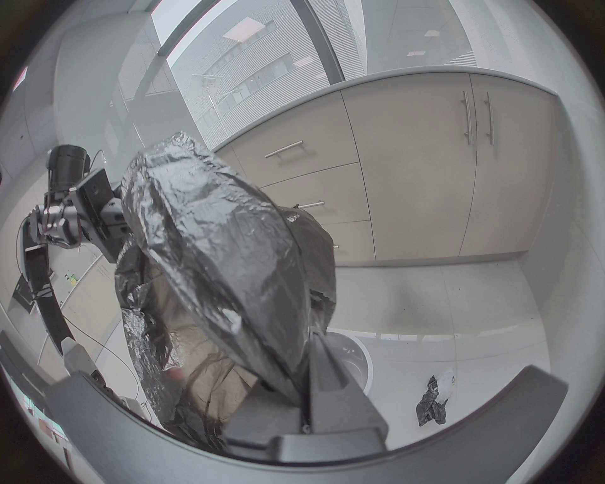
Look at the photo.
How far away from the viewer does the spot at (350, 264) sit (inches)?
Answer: Close to 34.0 inches.
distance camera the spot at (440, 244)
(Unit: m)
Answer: Close to 0.531 metres.
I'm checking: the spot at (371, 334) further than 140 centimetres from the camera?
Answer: Nope.
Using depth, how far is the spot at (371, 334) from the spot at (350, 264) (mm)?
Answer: About 386 millimetres apart.
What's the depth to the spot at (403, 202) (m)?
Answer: Approximately 0.494 metres.
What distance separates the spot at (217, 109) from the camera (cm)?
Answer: The camera is 90.0 centimetres from the spot at (217, 109).
